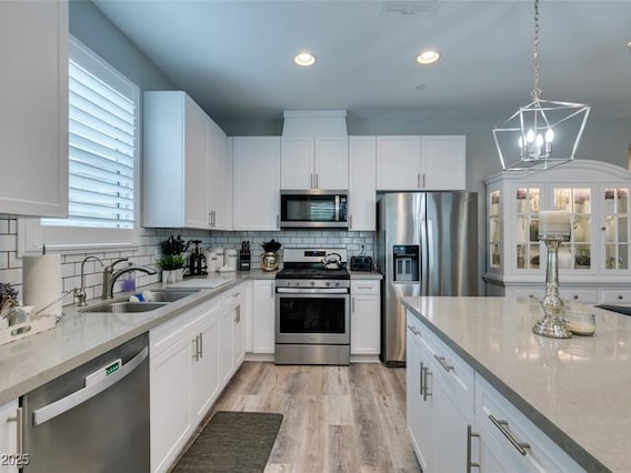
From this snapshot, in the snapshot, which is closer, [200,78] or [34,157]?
[34,157]

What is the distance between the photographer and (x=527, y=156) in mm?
1525

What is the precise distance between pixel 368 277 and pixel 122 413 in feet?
7.91

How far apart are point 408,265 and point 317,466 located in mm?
2006

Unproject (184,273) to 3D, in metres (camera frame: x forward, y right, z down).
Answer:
(3.30, -1.29, 0.37)

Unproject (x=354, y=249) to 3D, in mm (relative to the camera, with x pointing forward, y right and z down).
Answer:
(3962, 476, 153)

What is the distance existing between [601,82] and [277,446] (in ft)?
13.3

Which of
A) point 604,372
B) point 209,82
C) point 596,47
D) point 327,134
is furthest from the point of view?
point 327,134

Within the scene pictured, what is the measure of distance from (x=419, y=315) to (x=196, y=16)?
7.45 ft

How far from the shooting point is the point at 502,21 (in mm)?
2133

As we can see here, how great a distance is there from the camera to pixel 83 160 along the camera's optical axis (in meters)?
1.94

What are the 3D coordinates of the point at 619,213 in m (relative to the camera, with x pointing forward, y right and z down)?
(3.45, 3.23, -0.24)

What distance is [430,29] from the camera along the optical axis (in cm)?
222

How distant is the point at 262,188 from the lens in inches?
146

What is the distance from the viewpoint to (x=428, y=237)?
10.8ft

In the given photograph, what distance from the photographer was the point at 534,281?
3.37m

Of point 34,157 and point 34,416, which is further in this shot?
point 34,157

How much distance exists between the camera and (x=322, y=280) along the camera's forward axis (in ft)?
10.9

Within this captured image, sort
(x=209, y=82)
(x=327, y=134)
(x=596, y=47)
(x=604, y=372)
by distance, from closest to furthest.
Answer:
(x=604, y=372)
(x=596, y=47)
(x=209, y=82)
(x=327, y=134)

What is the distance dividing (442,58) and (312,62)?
103 cm

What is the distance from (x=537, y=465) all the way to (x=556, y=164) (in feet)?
4.36

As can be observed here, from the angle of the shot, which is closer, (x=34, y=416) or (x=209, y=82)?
(x=34, y=416)

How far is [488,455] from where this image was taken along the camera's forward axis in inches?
39.6
